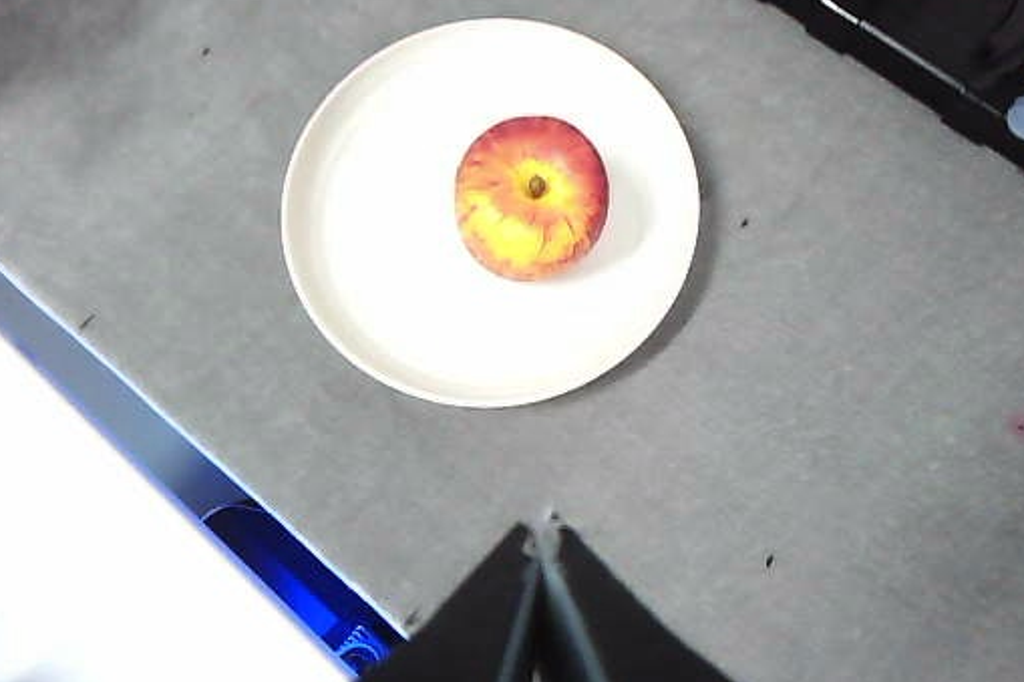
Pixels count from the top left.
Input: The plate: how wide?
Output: Best guess: 204 mm.
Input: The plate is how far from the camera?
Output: About 446 mm.
